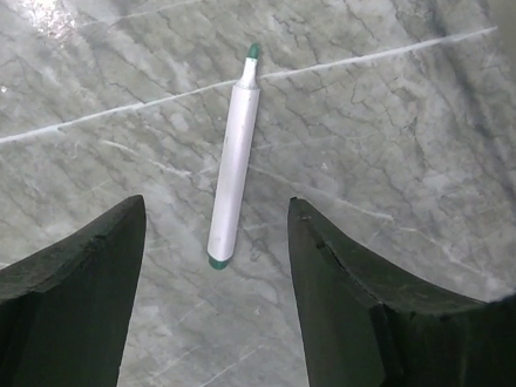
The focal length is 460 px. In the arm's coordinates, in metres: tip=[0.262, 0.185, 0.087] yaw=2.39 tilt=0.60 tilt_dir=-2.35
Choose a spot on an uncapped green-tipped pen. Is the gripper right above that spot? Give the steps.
Uncapped green-tipped pen: pixel (233, 165)
Where the gripper would land: (219, 147)
Gap right in the image ≈ 0.007 m
Gap up in the image ≈ -0.009 m
Image right, in the arm's axes = (cos(yaw), sin(yaw)) = (cos(2.39), sin(2.39)) = (-0.731, 0.683)
Image up, in the arm's axes = (-sin(yaw), cos(yaw)) = (-0.683, -0.731)
Move = gap right × image right + gap up × image up = 0.007 × (-0.731, 0.683) + (-0.009) × (-0.683, -0.731) = (0.001, 0.011) m
Target = tip + move = (0.262, 0.185) + (0.001, 0.011) = (0.263, 0.196) m
Length of the move = √(0.001² + 0.011²) = 0.011 m
Lined up (within 0.02 m)? 0.011 < 0.02, so yes
